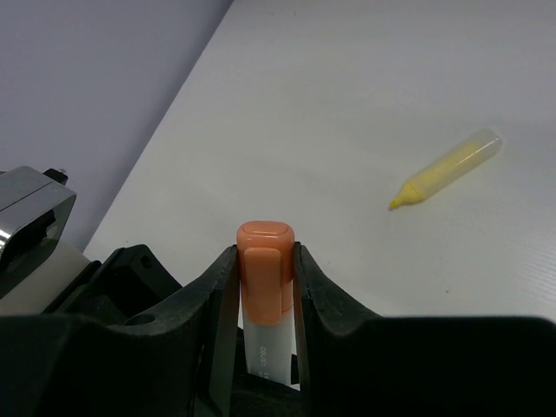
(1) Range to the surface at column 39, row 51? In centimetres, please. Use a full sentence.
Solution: The surface at column 39, row 51 lies at roughly 47.4 centimetres from the camera.
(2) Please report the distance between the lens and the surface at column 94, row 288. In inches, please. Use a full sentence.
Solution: From the lens, the surface at column 94, row 288 is about 6.4 inches away.
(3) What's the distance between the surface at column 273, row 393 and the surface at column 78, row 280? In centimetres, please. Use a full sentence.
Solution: The surface at column 78, row 280 lies at a distance from the surface at column 273, row 393 of about 11.4 centimetres.
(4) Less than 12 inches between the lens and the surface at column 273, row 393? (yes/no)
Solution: yes
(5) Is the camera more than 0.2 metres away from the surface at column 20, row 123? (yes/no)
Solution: yes
